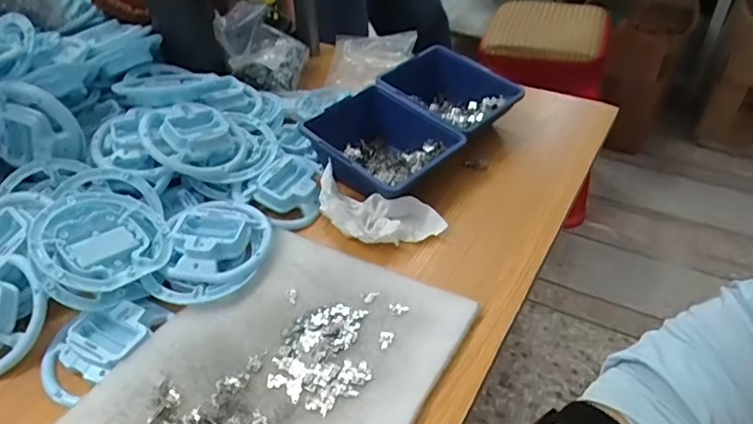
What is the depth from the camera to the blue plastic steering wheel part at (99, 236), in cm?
45.4
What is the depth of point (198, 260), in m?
0.458
